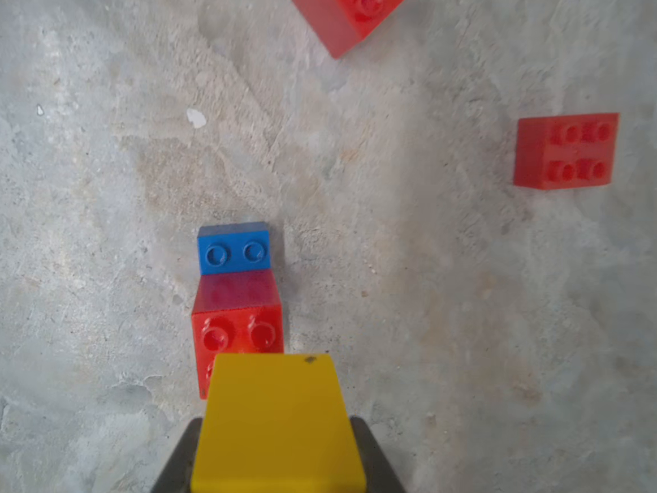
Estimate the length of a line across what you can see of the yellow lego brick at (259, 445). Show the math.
True size: about 2.8 cm
Edges: (198, 445), (355, 445)
Size in the image = 355 - 198 = 157 px
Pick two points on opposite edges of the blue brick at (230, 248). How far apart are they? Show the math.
True size: about 3.1 cm
Edges: (198, 251), (269, 245)
Size in the image = sqrt((269 - 198)^2 + (251 - 245)^2) = 71 px
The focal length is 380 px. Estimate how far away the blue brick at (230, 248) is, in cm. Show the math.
Depth = focal length * true size / size in the image = 380 * 3.1 / 71 = 16.6 cm
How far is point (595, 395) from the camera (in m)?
0.234
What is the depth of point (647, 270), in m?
0.221
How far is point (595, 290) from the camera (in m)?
0.219
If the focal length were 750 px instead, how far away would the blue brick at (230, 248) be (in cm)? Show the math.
Depth = focal length * true size / size in the image = 750 * 3.1 / 71 = 32.7 cm
